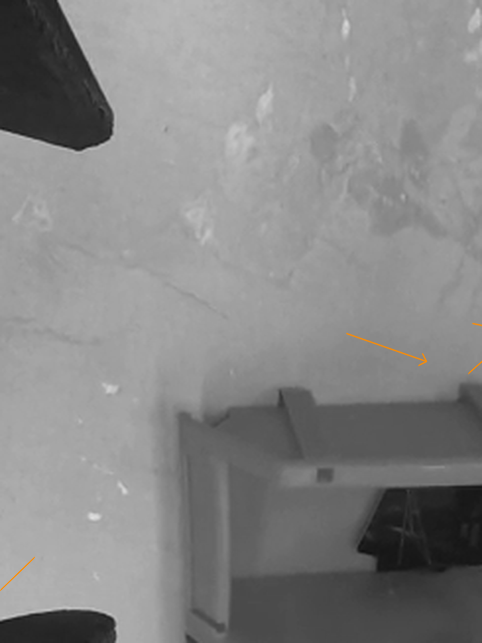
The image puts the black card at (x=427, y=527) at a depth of 38.5 cm.
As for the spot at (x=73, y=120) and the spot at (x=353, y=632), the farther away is the spot at (x=353, y=632).
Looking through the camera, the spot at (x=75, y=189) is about 32.8 cm away.
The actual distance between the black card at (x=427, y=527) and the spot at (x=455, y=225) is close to 15.2 cm.
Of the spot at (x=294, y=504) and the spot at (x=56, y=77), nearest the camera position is the spot at (x=56, y=77).
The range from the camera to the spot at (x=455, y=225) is 35.0 cm.
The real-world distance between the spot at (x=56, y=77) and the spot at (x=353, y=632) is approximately 31.0 cm.
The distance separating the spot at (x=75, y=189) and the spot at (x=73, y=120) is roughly 19.2 cm.
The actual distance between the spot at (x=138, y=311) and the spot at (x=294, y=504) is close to 12.8 cm.
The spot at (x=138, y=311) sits 34.7 cm from the camera.
